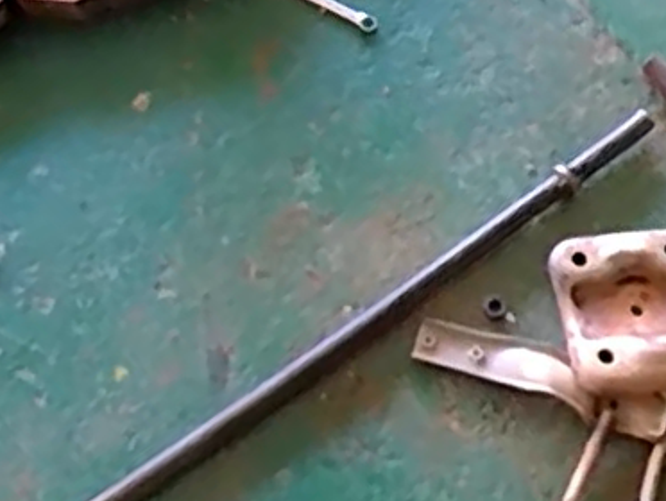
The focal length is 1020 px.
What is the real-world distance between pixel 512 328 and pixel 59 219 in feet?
1.28

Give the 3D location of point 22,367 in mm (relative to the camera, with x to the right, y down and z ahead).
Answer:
(-248, 93, 822)

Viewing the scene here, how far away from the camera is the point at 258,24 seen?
941mm

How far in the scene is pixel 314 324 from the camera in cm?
82.6

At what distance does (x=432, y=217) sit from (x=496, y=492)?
230 millimetres

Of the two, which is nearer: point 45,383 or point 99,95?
point 45,383

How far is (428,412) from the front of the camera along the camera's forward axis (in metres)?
0.81

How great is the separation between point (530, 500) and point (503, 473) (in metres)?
0.03

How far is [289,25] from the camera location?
0.94 meters

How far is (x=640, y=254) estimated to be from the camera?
32.40 inches

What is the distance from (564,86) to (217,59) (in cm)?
31.8

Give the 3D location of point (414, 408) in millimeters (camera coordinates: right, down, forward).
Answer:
(64, 124, 810)

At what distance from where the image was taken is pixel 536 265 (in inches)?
33.28

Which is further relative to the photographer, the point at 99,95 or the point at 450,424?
the point at 99,95

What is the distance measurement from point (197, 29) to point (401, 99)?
202mm

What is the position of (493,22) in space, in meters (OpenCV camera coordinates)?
(0.150, -0.214, 0.937)

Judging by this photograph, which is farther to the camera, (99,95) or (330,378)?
(99,95)

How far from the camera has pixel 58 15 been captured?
0.91 m

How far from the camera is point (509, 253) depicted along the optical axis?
84.9 cm

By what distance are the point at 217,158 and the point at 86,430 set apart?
252 millimetres

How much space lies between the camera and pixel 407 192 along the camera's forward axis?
0.88m
